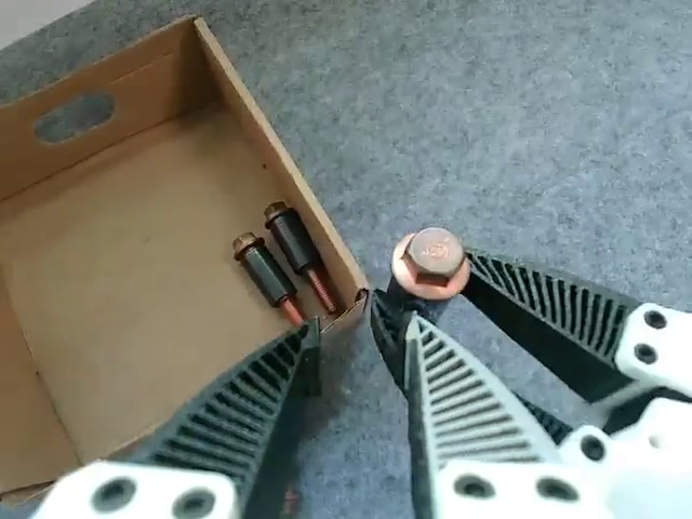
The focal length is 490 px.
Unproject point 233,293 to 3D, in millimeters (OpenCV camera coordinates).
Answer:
(-59, 23, 273)

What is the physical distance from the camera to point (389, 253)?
0.29m

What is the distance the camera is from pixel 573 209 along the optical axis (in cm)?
29.8

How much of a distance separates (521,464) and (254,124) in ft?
0.68

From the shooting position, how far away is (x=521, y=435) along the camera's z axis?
83 millimetres

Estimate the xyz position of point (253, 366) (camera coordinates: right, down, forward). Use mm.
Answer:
(-18, 25, 107)

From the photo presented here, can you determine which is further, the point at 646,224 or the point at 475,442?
the point at 646,224

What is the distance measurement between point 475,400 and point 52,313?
249 millimetres

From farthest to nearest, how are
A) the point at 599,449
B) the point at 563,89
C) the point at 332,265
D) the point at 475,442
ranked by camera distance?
the point at 563,89
the point at 332,265
the point at 599,449
the point at 475,442

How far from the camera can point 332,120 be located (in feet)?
0.99

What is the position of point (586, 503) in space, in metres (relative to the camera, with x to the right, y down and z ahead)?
(0.036, 0.036, 0.071)

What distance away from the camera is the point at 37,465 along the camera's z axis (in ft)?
0.74

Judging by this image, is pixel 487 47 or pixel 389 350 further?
pixel 487 47

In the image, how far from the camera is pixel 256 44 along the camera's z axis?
0.31m

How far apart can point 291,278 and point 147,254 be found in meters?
0.08

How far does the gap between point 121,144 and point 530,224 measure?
247mm

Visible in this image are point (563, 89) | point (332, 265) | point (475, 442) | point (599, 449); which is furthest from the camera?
point (563, 89)

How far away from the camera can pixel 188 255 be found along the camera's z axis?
277 millimetres

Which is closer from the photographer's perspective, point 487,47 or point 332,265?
point 332,265

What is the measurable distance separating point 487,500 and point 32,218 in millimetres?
289

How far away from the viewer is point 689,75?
1.062ft

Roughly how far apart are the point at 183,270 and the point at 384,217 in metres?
0.12

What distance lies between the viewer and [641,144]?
31.0 centimetres
